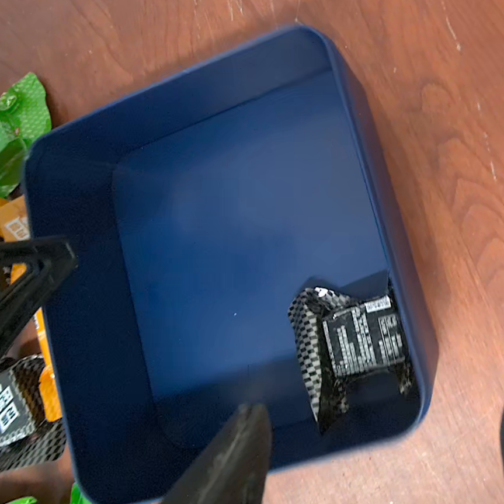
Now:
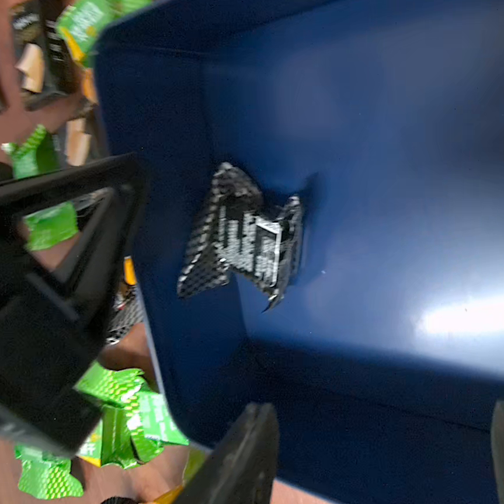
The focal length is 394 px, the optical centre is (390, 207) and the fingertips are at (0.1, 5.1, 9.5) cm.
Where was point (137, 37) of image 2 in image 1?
[60, 148]
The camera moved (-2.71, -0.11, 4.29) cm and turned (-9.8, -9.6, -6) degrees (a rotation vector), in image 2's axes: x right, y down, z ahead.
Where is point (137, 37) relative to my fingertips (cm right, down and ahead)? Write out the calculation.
Match in image 1: (60, 148)
Lens distortion: small, but non-square pixels can throw off triangulation
Depth by eye ≈ 20.2 cm
Right of the camera ≈ -13.0 cm
Down from the camera ≈ -8.1 cm
From the fingertips = (right, down, depth) - fingertips = (-13.0, -8.1, 20.2) - (0.1, 5.1, 9.5) = (-13.1, -13.2, 10.7) cm
If I closed now, would that point be between the fingertips? no
